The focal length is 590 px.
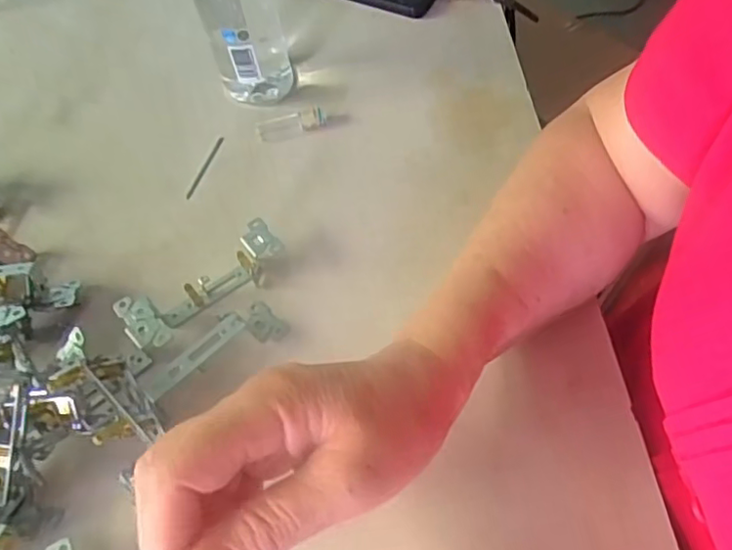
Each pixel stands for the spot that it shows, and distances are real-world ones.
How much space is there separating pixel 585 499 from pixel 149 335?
0.272 metres

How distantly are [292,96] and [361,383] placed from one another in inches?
12.96

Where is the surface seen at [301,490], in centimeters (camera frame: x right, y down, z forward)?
(-2.4, 8.1, 22.2)

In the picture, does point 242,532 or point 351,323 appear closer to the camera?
point 242,532

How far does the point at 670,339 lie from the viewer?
9.56 inches

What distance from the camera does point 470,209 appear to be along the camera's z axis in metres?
0.433

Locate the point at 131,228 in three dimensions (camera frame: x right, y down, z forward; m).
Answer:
(-0.161, -0.031, 0.438)

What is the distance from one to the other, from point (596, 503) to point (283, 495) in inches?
7.36

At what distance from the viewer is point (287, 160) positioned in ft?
1.541

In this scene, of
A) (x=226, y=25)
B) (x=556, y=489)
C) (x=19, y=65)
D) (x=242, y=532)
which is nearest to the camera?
(x=242, y=532)

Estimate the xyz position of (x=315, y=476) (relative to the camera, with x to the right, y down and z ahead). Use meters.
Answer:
(-0.019, 0.076, 0.224)

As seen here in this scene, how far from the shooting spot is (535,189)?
33.6 centimetres

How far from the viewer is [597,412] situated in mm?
337

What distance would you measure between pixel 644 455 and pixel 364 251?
0.225 meters

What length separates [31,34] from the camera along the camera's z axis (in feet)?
1.868

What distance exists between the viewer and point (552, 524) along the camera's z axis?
1.007ft

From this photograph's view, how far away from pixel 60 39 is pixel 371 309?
0.389 m

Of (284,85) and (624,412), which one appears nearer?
(624,412)

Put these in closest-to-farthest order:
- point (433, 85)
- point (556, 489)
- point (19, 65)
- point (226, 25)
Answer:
1. point (556, 489)
2. point (226, 25)
3. point (433, 85)
4. point (19, 65)

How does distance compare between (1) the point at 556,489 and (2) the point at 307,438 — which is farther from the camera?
(1) the point at 556,489

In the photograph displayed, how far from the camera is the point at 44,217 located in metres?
0.455

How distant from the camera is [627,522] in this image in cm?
30.5

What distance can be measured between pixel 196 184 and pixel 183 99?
94mm
